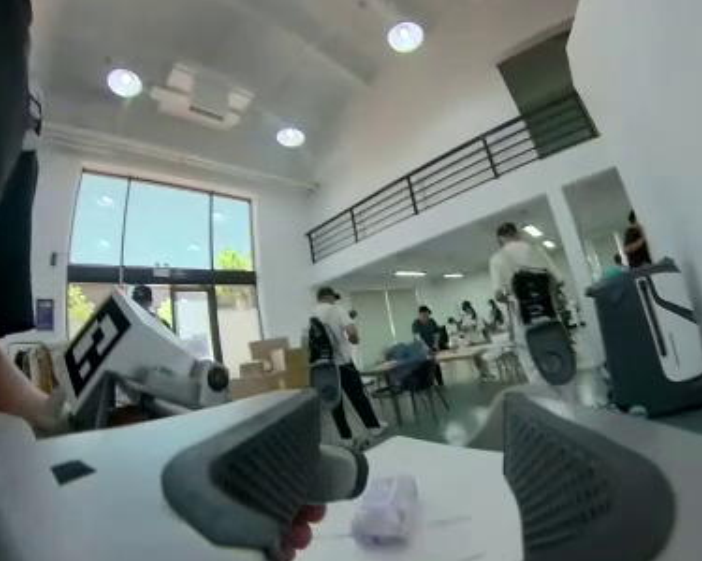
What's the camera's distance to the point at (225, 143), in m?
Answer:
Roughly 5.149 m from the viewpoint.
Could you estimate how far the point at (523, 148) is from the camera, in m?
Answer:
Maybe 3.033 m.
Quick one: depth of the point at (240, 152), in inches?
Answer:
Close to 210.8 in.
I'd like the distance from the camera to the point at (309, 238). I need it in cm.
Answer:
It's 656.4 cm away.
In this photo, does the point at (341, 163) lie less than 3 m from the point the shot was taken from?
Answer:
Nope
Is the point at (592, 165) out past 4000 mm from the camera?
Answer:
Nope
